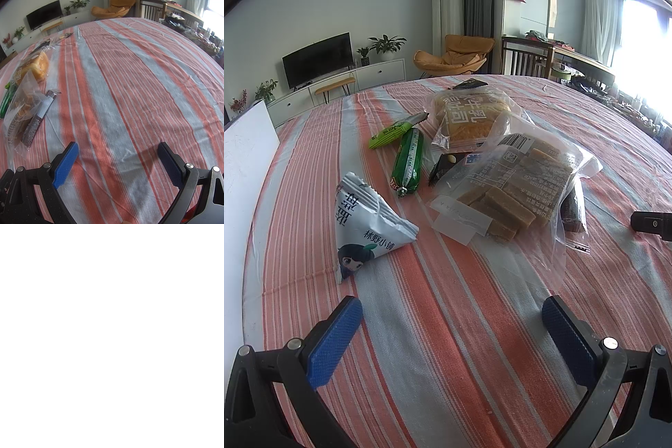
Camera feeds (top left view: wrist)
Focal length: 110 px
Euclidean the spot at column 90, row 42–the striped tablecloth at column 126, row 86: 7.7in.
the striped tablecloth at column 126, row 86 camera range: 6.1in.
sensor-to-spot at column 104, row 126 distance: 5.0in.
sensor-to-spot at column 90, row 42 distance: 9.7in.
